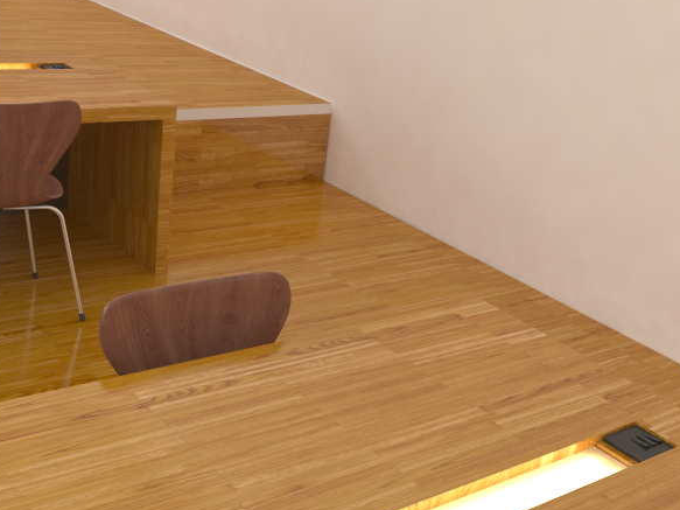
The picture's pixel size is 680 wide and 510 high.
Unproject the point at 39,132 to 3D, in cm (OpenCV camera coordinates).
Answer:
(-84, -34, 297)

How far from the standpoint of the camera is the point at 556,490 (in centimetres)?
158

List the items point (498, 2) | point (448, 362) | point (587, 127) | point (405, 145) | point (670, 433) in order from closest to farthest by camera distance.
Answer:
point (670, 433), point (448, 362), point (587, 127), point (498, 2), point (405, 145)

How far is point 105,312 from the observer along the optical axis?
178cm

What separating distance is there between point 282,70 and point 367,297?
1828 mm

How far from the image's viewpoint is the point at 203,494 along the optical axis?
1434 millimetres

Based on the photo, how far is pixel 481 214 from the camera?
4.18m

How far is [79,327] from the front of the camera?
10.6 ft

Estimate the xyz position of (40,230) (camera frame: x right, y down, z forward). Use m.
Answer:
(-1.11, -0.09, 3.94)

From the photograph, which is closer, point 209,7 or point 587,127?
point 587,127

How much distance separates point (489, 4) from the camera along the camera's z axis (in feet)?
13.1

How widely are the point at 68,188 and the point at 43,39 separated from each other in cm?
153

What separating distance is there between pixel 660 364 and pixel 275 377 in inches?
81.6

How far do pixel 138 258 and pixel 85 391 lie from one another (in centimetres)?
214

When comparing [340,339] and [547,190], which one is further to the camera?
[547,190]

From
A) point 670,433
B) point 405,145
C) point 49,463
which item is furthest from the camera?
point 405,145

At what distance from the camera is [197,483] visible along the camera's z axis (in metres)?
1.46

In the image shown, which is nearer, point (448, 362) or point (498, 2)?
point (448, 362)

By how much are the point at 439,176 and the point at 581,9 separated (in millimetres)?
987

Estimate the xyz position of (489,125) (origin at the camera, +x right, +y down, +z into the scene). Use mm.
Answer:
(591, -511, 4078)

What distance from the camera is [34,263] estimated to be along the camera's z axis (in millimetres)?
3497

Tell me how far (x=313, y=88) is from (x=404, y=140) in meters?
0.69

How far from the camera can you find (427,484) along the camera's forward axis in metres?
1.51
